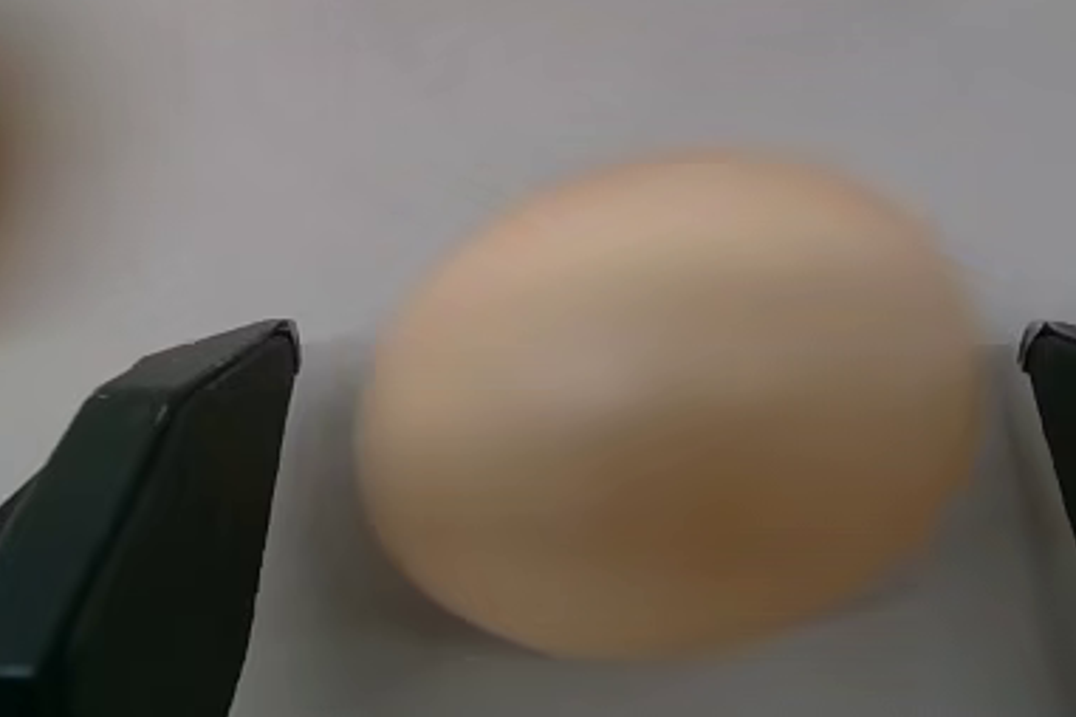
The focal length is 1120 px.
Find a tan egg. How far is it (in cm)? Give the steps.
Position in the image: (673, 410)
Edges: (360, 471), (977, 347)
Span in the image = √((977 - 360)² + (471 - 347)²) = 629 px
True span ≈ 4.5 cm
Depth = focal length × true span / span in the image = 1120 × 4.5 / 629 = 8.0 cm
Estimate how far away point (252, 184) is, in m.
0.113
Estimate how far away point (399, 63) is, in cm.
11.8
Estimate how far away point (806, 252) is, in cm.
8.1
